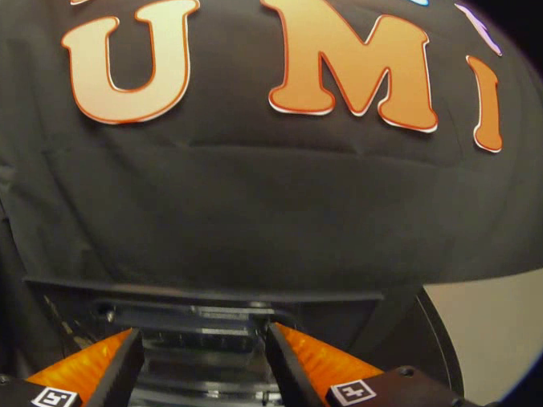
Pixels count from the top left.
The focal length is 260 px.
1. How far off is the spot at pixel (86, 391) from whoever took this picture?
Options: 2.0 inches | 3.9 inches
2.0 inches
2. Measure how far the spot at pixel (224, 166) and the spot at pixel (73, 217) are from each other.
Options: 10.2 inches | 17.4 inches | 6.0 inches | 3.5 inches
17.4 inches
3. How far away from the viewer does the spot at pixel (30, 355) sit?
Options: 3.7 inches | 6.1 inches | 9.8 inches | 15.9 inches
15.9 inches
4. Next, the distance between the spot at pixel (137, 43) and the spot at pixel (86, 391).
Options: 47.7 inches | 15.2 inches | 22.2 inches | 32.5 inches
22.2 inches
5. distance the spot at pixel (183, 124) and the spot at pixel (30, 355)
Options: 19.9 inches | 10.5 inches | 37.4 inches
37.4 inches
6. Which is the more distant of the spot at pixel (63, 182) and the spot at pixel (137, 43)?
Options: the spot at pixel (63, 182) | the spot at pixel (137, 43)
the spot at pixel (63, 182)
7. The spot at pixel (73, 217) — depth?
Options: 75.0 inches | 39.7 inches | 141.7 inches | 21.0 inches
21.0 inches
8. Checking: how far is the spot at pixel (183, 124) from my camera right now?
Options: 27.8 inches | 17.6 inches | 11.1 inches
17.6 inches
